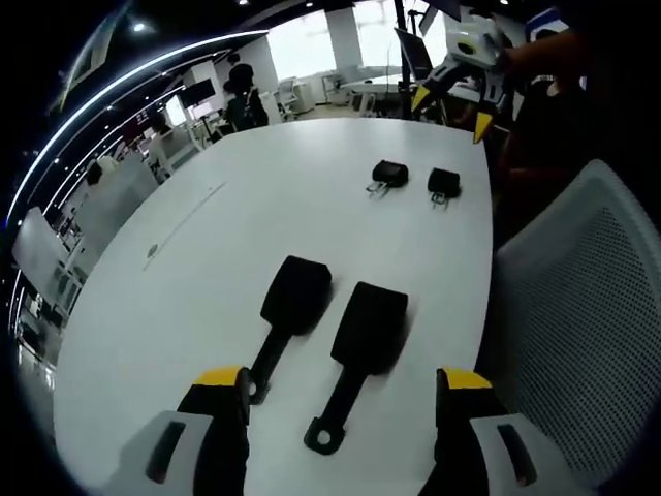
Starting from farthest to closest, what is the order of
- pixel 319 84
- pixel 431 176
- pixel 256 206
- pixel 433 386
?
pixel 319 84 → pixel 256 206 → pixel 431 176 → pixel 433 386

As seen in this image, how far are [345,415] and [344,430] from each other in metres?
0.014

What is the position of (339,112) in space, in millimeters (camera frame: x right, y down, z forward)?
(-9, -2552, 3062)

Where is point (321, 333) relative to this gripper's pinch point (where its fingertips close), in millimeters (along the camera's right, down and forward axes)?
(-21, 10, 92)

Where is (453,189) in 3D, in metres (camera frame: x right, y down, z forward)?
(0.174, -0.113, 0.289)

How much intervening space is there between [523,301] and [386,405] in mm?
171

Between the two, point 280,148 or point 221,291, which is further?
point 280,148

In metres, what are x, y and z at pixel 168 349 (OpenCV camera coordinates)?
(-0.232, 0.117, 0.213)

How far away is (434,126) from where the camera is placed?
0.507 meters

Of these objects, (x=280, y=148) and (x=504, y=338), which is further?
(x=280, y=148)

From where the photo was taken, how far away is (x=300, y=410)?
0.162 meters

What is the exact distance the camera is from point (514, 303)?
0.176 metres

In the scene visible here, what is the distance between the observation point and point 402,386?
0.535 feet

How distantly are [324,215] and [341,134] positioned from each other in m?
0.349

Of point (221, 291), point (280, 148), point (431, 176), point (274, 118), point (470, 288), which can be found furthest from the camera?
point (274, 118)

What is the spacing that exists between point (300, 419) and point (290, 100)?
15.333ft

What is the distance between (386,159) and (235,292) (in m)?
0.360

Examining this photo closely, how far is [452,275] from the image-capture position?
0.220m

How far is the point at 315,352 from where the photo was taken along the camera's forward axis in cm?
19.5

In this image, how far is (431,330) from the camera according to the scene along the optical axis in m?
0.190

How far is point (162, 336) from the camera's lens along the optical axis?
227 millimetres

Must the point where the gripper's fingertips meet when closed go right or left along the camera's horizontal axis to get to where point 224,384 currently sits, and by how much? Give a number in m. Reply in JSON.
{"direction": "left", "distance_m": 0.055}

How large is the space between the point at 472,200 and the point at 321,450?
0.371 m

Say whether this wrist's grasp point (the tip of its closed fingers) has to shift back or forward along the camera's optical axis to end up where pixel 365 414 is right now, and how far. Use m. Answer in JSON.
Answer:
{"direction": "forward", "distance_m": 0.038}

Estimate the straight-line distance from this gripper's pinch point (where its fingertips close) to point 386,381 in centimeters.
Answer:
7.9

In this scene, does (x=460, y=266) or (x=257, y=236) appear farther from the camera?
(x=257, y=236)

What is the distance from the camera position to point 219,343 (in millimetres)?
213
